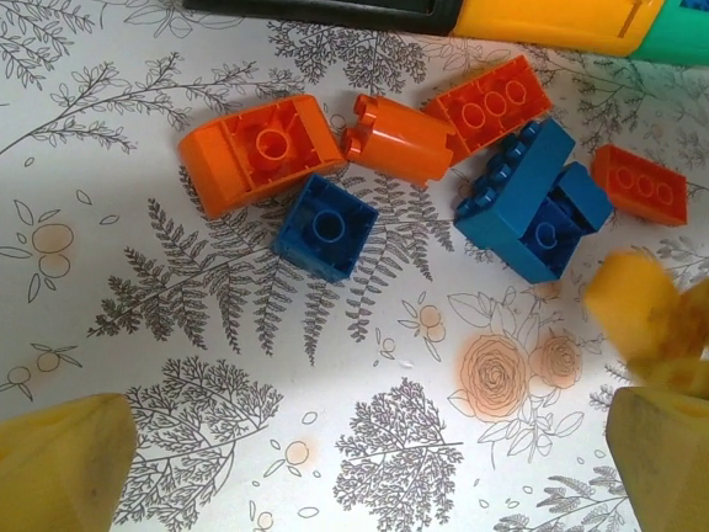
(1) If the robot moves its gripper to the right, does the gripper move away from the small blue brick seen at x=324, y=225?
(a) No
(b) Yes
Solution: (b)
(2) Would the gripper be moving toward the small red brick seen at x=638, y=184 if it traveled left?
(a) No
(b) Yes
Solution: (a)
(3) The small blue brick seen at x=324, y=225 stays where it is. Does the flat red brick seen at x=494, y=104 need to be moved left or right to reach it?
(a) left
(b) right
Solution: (a)
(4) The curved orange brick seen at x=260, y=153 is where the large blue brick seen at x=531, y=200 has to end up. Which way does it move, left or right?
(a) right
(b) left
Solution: (b)
